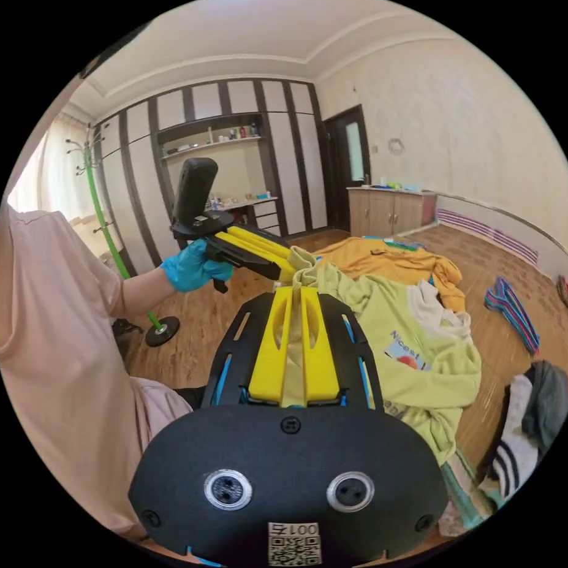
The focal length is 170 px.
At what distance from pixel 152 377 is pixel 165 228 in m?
2.470

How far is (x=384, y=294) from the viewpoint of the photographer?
56.5 centimetres

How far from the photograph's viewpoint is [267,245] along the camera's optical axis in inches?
7.20

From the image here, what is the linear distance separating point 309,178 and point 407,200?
2114 millimetres

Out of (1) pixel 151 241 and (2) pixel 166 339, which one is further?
(1) pixel 151 241

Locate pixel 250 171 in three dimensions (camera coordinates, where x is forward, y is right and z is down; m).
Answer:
(3.077, -0.691, -2.312)

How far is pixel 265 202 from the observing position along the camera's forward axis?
304.5cm

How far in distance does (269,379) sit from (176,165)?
3909mm

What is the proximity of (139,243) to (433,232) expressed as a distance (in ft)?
14.152

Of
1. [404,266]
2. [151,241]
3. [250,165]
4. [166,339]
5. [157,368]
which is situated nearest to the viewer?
[404,266]

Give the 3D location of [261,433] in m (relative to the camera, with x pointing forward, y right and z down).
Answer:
(0.040, -0.007, 0.045)

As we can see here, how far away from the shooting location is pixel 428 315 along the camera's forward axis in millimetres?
454

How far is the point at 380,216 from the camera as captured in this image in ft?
6.800

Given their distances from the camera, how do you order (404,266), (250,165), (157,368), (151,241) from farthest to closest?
(250,165)
(151,241)
(157,368)
(404,266)

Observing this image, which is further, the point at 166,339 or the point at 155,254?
the point at 155,254

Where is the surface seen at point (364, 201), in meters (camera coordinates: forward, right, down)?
(2.220, 1.190, -1.236)

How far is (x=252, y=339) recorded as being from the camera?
0.261ft

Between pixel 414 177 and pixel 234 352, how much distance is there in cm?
289.7

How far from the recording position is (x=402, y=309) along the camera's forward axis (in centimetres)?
51.3

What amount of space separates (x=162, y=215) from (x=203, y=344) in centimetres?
244.1

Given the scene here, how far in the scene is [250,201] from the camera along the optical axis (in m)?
2.945

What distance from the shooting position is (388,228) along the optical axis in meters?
2.027

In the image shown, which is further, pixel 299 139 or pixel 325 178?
pixel 325 178
